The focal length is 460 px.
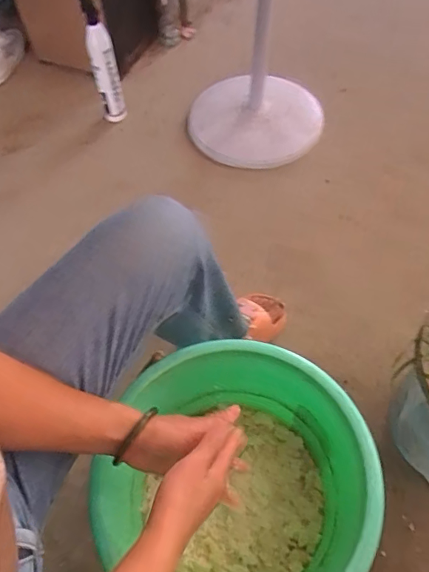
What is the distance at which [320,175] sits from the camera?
120.6 centimetres

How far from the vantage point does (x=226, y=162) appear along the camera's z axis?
4.030 ft

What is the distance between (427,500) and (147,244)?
66.3cm

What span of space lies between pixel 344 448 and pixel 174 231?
35.4cm

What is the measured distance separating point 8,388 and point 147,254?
0.189m

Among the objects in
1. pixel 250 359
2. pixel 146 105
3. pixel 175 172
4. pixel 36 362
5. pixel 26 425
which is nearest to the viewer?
pixel 26 425

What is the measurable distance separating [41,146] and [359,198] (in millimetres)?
1091

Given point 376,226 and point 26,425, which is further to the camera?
point 376,226

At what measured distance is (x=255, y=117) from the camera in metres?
1.254

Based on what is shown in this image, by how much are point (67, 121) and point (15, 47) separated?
0.912 feet

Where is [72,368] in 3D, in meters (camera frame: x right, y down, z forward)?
(-0.150, 0.088, 0.486)

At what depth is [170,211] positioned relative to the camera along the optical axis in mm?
518

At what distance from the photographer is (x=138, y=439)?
47.9 centimetres

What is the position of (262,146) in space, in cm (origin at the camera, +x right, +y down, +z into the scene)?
(13.5, -39.1, 127.6)

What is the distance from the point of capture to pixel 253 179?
1216 mm

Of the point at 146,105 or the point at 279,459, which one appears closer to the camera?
the point at 279,459

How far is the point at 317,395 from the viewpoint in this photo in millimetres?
605

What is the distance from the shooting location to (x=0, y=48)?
1432 millimetres

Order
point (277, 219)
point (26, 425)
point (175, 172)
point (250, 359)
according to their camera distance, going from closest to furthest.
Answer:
1. point (26, 425)
2. point (250, 359)
3. point (277, 219)
4. point (175, 172)

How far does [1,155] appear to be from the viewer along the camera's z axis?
1582 millimetres

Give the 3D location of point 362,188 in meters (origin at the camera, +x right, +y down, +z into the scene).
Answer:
(0.358, -0.236, 1.106)

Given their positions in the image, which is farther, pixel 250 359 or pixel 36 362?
pixel 250 359

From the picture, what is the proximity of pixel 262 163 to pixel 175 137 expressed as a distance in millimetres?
297
